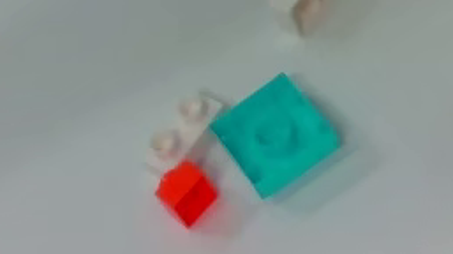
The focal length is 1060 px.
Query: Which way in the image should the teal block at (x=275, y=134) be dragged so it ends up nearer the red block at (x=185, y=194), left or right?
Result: Left.
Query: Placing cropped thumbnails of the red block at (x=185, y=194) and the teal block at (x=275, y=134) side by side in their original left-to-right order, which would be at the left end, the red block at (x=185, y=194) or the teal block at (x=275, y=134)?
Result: The red block.
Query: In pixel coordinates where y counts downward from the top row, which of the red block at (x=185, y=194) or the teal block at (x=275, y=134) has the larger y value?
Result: The red block.
